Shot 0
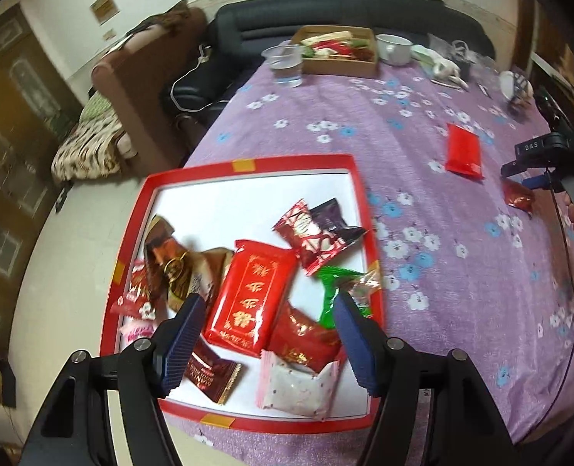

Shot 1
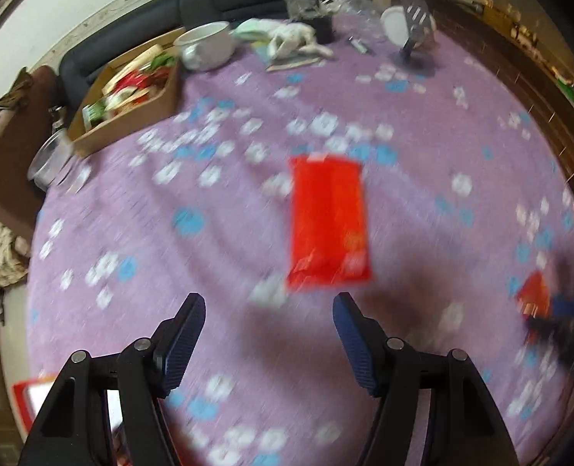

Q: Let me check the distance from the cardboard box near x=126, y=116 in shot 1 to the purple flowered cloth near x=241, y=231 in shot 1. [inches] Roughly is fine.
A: 9 inches
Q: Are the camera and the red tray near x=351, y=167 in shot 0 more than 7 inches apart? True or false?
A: True
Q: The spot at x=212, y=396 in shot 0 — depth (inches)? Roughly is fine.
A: 6 inches
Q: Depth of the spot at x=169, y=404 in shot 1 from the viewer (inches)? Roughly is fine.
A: 5 inches
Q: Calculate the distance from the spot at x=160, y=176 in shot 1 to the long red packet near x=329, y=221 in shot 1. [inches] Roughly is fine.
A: 7 inches
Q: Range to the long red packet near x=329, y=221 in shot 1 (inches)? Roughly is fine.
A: 7 inches
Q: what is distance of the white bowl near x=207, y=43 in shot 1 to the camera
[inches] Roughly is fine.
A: 10 inches
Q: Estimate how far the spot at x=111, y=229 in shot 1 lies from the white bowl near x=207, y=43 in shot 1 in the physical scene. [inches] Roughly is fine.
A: 11 inches
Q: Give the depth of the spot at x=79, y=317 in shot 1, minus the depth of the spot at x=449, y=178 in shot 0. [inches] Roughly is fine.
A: -4 inches
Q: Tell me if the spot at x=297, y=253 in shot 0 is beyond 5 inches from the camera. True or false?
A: True
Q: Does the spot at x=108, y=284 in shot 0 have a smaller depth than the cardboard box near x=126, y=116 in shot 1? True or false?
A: False
